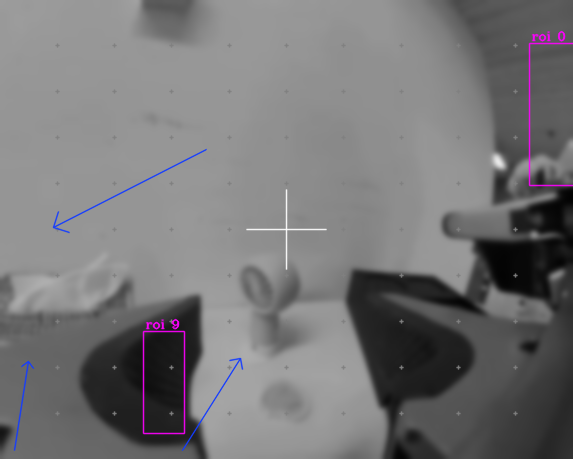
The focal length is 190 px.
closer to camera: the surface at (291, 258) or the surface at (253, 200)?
the surface at (253, 200)
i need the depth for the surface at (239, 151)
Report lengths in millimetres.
about 311mm
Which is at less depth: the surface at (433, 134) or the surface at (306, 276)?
the surface at (306, 276)
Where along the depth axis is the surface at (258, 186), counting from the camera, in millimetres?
about 340mm
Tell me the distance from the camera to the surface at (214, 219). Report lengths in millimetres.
about 322mm
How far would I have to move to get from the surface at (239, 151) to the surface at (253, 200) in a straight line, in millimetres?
about 90mm
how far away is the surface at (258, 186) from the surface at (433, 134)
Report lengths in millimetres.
about 664mm
